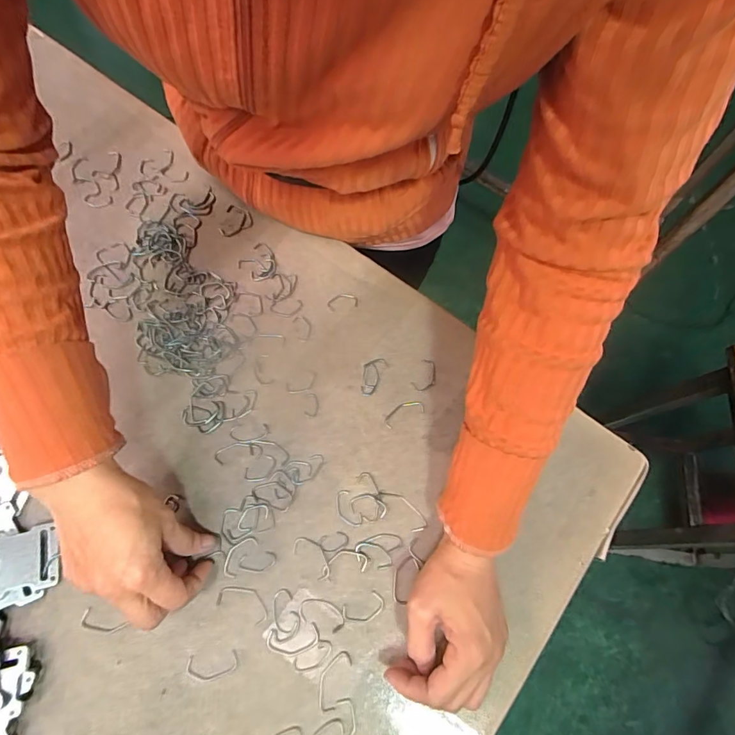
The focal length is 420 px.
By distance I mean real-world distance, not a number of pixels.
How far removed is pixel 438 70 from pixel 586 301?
14.7 cm

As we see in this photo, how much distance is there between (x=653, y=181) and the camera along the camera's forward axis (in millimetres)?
197

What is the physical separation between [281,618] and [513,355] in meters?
0.27

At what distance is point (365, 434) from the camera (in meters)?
0.39

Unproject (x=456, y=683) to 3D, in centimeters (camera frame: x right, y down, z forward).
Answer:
(6.0, 21.1, 27.4)

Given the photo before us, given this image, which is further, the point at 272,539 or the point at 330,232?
the point at 330,232

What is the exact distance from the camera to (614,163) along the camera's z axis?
0.19 m

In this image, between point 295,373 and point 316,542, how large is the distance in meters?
0.16

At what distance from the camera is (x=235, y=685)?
12.41 inches

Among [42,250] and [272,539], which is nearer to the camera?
[42,250]

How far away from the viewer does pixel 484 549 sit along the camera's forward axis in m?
0.30

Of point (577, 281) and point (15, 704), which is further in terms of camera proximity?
point (15, 704)

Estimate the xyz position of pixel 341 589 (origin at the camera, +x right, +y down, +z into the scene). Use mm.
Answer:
(-21, 182, 338)

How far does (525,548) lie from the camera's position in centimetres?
36.0

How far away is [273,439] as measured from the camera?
1.262 ft

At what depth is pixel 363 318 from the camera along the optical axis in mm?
436

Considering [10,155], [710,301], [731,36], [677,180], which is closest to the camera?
[731,36]

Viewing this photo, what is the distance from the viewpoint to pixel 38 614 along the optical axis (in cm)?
33.0

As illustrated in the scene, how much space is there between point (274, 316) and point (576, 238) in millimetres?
293

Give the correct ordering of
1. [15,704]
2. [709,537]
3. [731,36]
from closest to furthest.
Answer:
[731,36] < [15,704] < [709,537]

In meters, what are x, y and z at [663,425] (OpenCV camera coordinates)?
(0.894, 0.178, 1.254)

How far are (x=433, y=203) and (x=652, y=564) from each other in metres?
1.23

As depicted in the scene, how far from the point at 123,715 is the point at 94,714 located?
2.1 cm
